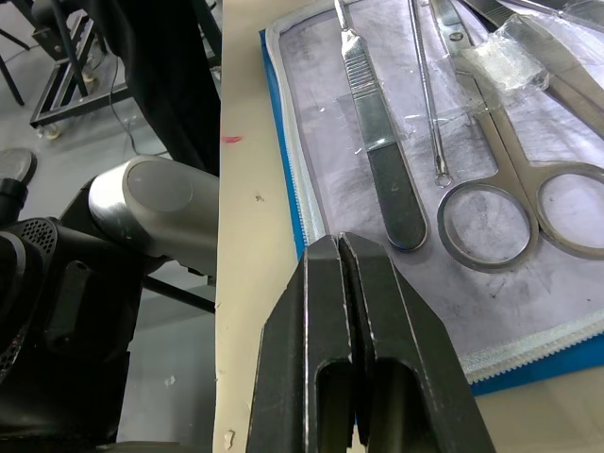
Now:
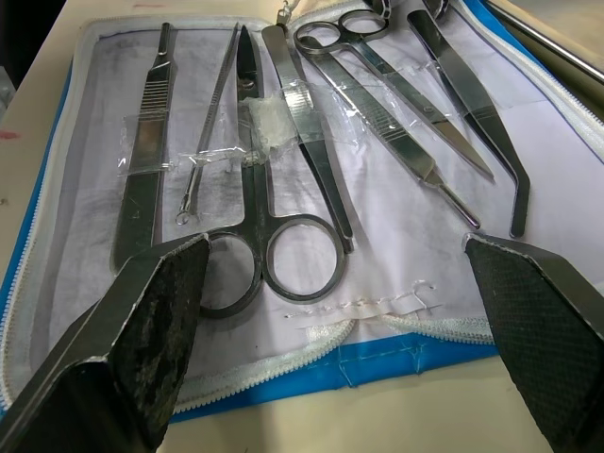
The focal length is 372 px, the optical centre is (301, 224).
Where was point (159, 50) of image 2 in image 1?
[344, 27]
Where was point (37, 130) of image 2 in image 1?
[257, 129]
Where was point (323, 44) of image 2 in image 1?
out of view
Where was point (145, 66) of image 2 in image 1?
[336, 46]
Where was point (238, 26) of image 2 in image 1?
out of view
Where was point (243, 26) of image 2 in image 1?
out of view
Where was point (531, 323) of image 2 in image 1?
on the gripper
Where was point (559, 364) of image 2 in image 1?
on the gripper
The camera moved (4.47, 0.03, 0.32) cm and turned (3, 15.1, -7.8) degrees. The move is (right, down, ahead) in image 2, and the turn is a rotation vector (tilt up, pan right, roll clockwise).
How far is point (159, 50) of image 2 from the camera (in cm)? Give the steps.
Match in image 1: (344, 27)
Lens distortion: small
Corrected for the turn = (344, 27) rotated by (-3, -15.1, 7.8) degrees = (270, 53)
Disparity in x = 270 - 159 = 111 px
Pixels from centre = 270 - 301 = -31 px
Depth = (focal length * move right - pixels from centre * move ahead) / disparity = (372 * 4.47 - (-31) * 0.32) / 111 = (1662.84 - (-9.92)) / 111 = 1672.76 / 111 = 15.1 cm
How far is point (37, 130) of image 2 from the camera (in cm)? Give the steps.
Match in image 1: (257, 129)
Lens distortion: small
Corrected for the turn = (257, 129) rotated by (-3, -15.1, 7.8) degrees = (167, 132)
Disparity in x = 167 - 37 = 130 px
Pixels from centre = 167 - 301 = -134 px
Depth = (focal length * move right - pixels from centre * move ahead) / disparity = (372 * 4.47 - (-134) * 0.32) / 130 = (1662.84 - (-42.88)) / 130 = 1705.72 / 130 = 13.1 cm
